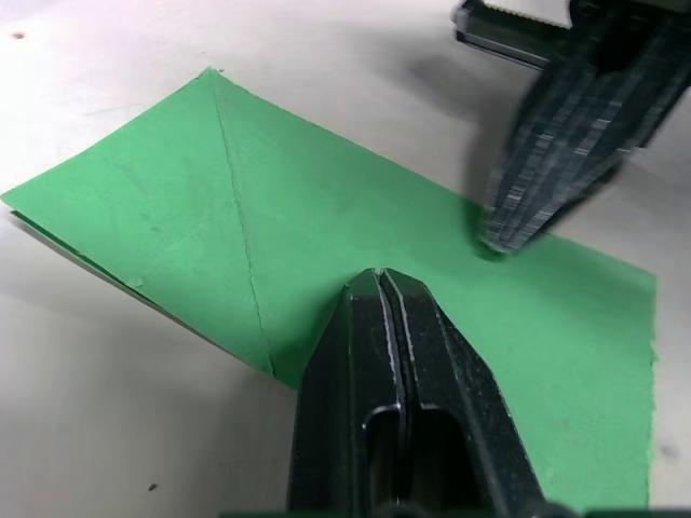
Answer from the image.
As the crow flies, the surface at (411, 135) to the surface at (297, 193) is 4.6 cm.
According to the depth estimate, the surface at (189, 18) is 17.0 cm from the camera.
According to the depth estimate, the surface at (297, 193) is 12.0 cm from the camera.
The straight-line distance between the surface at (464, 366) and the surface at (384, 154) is 8.3 cm.
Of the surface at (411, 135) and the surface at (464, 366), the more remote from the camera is the surface at (411, 135).
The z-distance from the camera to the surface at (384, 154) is 13.3 cm.
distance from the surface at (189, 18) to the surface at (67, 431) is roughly 15.7 cm
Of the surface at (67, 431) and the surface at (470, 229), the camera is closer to the surface at (67, 431).
